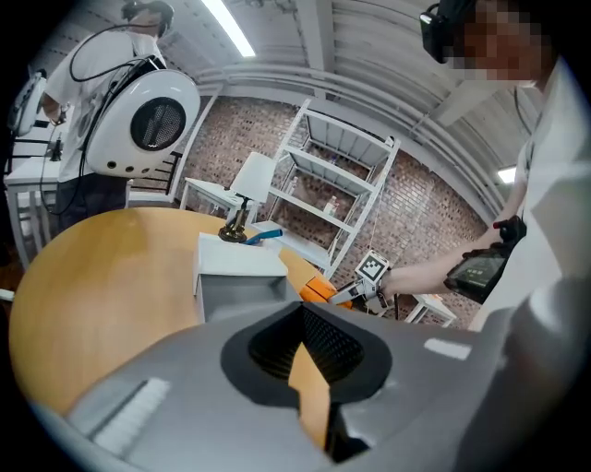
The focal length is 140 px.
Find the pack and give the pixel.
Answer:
(318, 289)

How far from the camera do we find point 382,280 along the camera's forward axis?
321mm

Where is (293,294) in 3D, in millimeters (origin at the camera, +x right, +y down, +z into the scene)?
(-11, 170, 375)

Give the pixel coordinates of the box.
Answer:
[240,277]

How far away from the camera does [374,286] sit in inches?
12.32

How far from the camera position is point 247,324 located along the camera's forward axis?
0.074 metres

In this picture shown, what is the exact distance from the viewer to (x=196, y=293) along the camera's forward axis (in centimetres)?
27.3

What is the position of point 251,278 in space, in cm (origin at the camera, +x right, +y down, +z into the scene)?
(-12.4, 12.1, 36.1)

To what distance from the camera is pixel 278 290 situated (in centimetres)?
38.9

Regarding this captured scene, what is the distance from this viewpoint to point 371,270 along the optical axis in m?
0.329

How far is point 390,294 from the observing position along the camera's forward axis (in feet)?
1.025

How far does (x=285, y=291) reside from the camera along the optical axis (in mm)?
384
